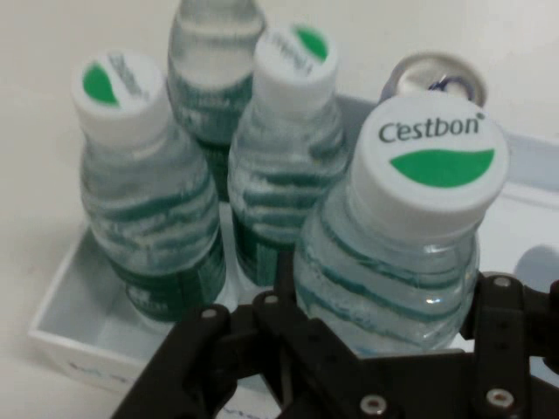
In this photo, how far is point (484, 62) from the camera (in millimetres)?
477

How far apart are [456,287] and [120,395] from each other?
0.24 metres

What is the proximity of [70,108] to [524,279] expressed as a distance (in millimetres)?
348

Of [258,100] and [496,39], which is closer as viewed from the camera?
[258,100]

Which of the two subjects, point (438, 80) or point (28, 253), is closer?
point (438, 80)

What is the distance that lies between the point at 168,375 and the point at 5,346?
0.26 m

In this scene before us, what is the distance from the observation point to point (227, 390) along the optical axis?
0.14 m

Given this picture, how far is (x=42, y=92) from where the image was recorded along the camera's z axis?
43.1cm

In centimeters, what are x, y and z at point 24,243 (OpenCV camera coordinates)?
(-17.3, 2.3, 36.1)

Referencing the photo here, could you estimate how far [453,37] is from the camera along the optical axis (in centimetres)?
49.2

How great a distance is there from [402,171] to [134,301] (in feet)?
0.67

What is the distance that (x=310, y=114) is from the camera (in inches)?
8.05

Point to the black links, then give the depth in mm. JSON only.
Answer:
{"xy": [288, 358], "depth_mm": 116}

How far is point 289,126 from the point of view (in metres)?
0.21

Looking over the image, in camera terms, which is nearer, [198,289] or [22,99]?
[198,289]

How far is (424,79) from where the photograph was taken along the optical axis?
26.8cm

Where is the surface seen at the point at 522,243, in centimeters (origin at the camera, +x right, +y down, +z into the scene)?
(13.2, 1.9, 28.9)

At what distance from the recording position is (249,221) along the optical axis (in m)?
0.25
